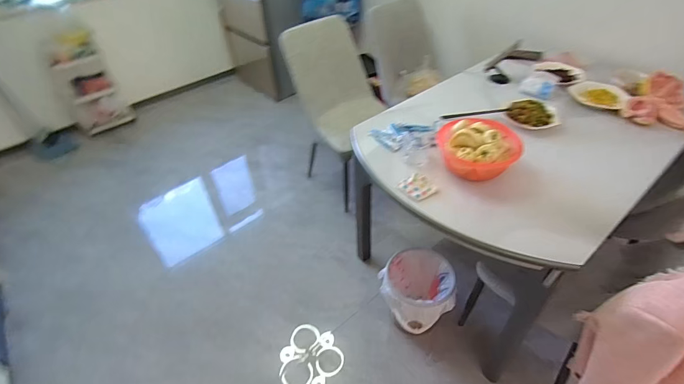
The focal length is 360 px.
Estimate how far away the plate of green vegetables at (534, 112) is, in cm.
132.1
